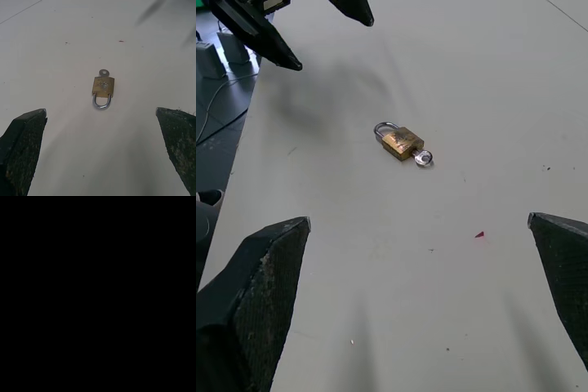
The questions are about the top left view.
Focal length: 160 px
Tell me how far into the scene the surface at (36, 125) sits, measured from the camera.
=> Around 0.083 metres
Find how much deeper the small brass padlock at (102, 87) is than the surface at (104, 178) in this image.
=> Around 0.057 metres
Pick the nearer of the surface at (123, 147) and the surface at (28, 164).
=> The surface at (28, 164)
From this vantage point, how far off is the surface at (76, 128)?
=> Around 0.157 metres
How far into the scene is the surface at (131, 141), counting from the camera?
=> Around 0.138 metres
